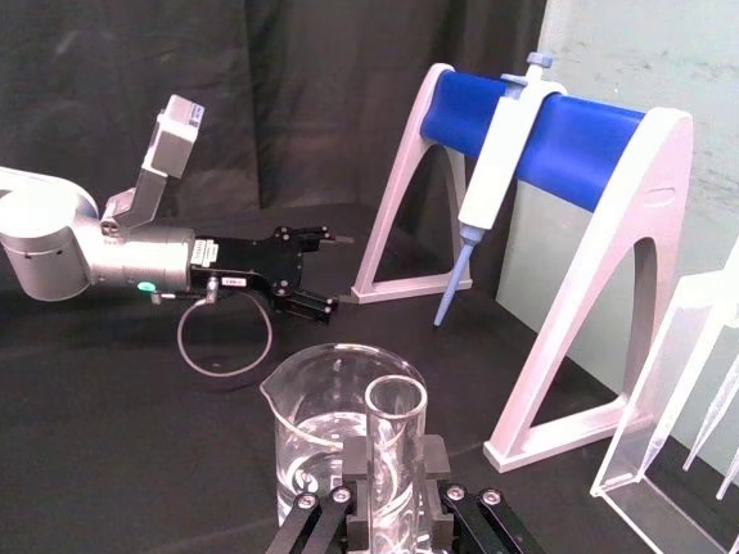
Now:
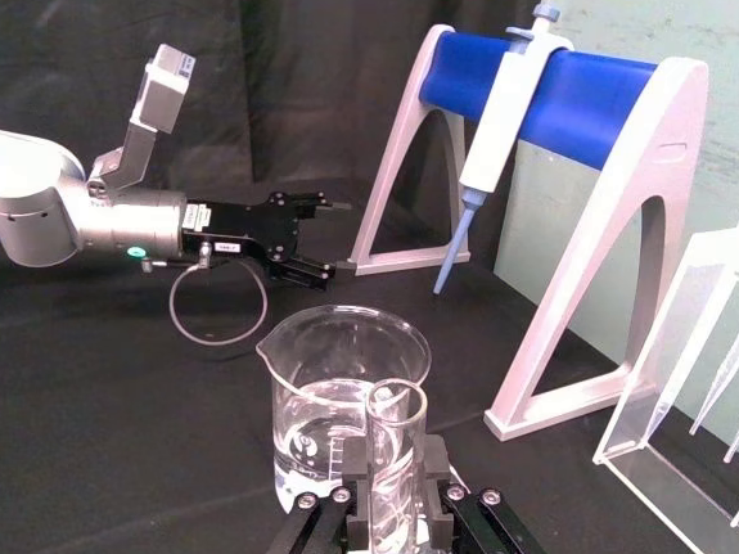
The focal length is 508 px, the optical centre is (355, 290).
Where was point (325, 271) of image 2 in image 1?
[328, 305]
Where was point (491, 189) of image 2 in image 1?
[489, 226]
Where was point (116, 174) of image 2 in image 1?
[127, 214]
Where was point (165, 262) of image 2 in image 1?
[173, 295]
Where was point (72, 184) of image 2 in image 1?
[86, 223]
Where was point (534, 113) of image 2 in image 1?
[529, 155]
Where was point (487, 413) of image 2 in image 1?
[486, 444]
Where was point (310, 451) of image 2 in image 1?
[311, 488]
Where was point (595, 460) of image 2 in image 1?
[592, 493]
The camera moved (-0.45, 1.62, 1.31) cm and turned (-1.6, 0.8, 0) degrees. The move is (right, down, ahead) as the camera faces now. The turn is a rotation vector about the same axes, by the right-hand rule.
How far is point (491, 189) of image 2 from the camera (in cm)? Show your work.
Match in image 1: (489, 226)
Lens distortion: small
Corrected for the turn = (489, 226) rotated by (1.6, -0.8, 0) degrees = (482, 212)
Disparity in y = 212 − 189 = 23 px
Pixels from centre = 212 − 290 = -78 px
Depth = (focal length × move down − pixels from centre × move ahead) / disparity = (508 × 1.62 − (-78) × 1.31) / 23 = (822.96 − (-102.18)) / 23 = 925.14 / 23 = 40.2 cm
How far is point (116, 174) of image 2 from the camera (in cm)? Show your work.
Match in image 1: (127, 214)
Lens distortion: small
Corrected for the turn = (127, 214) rotated by (1.6, -0.8, 0) degrees = (117, 199)
Disparity in y = 199 − 174 = 25 px
Pixels from centre = 199 − 290 = -91 px
Depth = (focal length × move down − pixels from centre × move ahead) / disparity = (508 × 1.62 − (-91) × 1.31) / 25 = (822.96 − (-119.21)) / 25 = 942.17 / 25 = 37.7 cm
